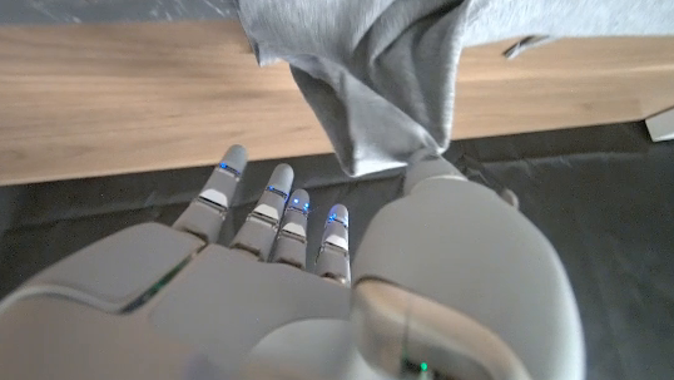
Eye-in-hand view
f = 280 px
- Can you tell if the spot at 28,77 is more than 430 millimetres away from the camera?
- nope
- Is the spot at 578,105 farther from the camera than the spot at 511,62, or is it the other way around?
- the spot at 578,105
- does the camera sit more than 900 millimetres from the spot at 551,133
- nope
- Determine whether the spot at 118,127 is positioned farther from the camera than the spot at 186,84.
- yep
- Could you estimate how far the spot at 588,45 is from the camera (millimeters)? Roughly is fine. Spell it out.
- three hundred five millimetres
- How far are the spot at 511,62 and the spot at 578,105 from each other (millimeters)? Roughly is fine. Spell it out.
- two hundred fifty-six millimetres
